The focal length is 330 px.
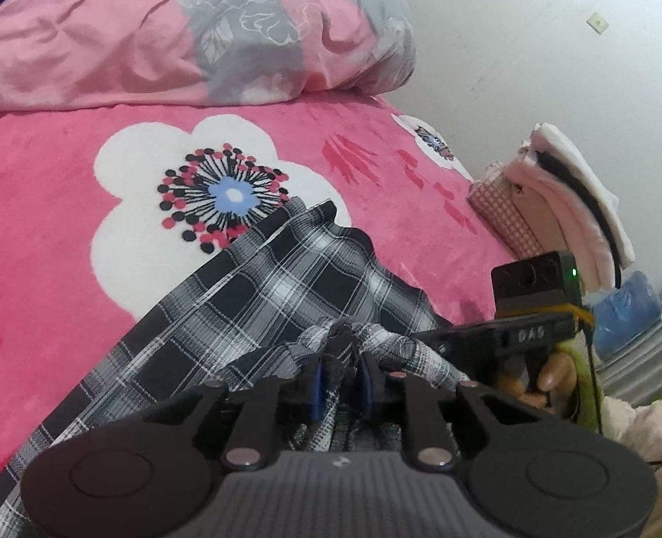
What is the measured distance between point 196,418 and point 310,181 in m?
0.288

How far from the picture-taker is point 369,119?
0.570 metres

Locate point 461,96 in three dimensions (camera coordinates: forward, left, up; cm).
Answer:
(118.7, -55.3, 75.5)

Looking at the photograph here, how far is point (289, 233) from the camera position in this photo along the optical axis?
0.785 feet

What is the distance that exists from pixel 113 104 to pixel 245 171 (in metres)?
0.163

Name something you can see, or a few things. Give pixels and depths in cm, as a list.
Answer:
- white wall (533, 58): 95.3 cm
- heaped pink-and-grey quilt (198, 45): 26.9 cm

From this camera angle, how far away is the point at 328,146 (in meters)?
0.401

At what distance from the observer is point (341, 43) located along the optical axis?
1.364ft

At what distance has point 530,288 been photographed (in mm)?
247

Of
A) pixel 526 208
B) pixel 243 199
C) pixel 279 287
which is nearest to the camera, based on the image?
pixel 279 287

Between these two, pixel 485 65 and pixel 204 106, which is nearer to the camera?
pixel 204 106

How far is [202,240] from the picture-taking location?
21.4cm

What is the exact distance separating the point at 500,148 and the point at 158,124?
1.353 metres

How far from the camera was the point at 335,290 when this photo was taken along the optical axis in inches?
9.16

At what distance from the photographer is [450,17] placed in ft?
3.422

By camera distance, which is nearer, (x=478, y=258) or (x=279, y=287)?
(x=279, y=287)

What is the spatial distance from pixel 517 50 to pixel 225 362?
4.997 ft

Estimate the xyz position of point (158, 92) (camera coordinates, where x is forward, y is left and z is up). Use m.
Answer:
(0.268, 0.180, 0.185)
